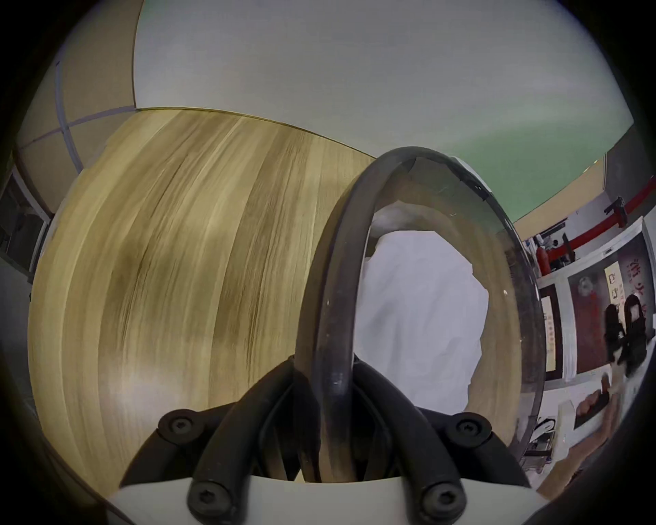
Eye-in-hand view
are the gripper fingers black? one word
yes
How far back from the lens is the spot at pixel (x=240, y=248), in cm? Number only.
20.4
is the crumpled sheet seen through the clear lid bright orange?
no, it's white
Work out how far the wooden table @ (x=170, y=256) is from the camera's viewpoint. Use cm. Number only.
16.7
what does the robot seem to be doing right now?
gripping or moving a clear, dark-rimmed lid
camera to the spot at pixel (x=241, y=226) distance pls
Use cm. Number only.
21.3
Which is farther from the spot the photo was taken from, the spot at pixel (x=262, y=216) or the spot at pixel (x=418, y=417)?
spot at pixel (x=262, y=216)
